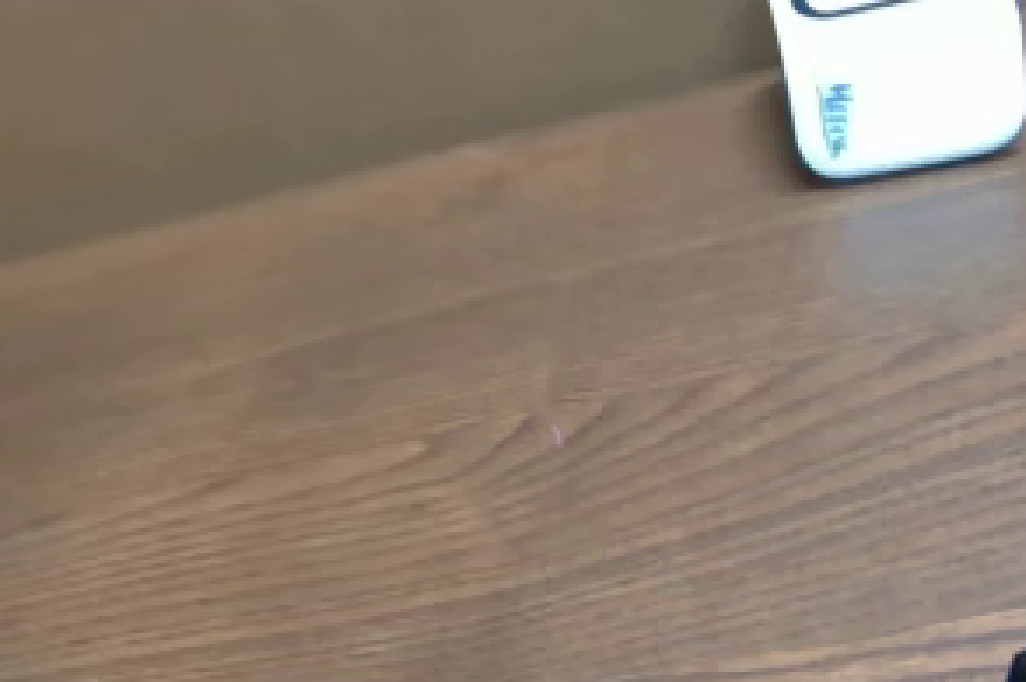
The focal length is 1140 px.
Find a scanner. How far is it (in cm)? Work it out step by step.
Pixel: (891, 26)
Edges: (777, 48), (1018, 2)
Size in the image = √((1018 − 777)² + (48 − 2)²) = 245 px
Physical size ≈ 9.1 cm
Distance = focal length × physical size / size in the image = 1140 × 9.1 / 245 = 42.3 cm
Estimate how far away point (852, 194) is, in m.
0.464
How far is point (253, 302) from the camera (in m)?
0.537
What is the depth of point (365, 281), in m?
0.522
